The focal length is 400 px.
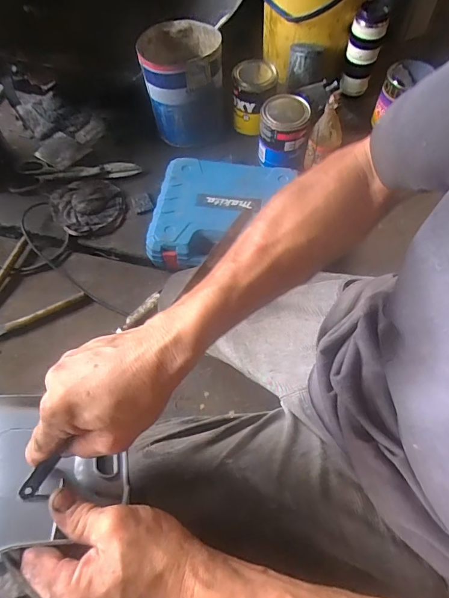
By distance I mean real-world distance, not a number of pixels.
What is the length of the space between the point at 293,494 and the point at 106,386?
18.4 cm

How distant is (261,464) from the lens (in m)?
0.34

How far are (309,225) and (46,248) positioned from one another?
0.67m

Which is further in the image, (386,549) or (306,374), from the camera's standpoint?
(306,374)

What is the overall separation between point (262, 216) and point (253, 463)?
8.29 inches

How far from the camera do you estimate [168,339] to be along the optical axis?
0.27 metres

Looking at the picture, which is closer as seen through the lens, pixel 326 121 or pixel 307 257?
pixel 307 257

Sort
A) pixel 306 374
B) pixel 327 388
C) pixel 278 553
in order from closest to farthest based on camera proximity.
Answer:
pixel 278 553 → pixel 327 388 → pixel 306 374

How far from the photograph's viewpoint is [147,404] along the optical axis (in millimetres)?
265

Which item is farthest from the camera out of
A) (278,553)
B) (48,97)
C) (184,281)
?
(48,97)

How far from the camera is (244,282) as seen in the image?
0.949ft

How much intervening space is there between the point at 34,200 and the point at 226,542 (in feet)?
2.55

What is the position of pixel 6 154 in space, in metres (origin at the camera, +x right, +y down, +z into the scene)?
(-0.477, -0.317, 0.866)

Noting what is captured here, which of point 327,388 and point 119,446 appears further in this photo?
point 327,388

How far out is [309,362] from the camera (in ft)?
1.48

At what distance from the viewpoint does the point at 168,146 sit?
0.91 meters

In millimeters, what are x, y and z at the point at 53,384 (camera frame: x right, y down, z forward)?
(-112, 56, 261)

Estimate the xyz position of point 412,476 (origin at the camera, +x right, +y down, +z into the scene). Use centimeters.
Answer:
(15.1, 14.3, 31.8)

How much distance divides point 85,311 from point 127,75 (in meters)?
0.52

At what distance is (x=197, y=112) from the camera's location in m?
0.85

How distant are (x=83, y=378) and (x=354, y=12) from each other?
94.1 cm

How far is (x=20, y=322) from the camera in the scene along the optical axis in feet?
2.35

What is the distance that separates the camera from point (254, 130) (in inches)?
35.46
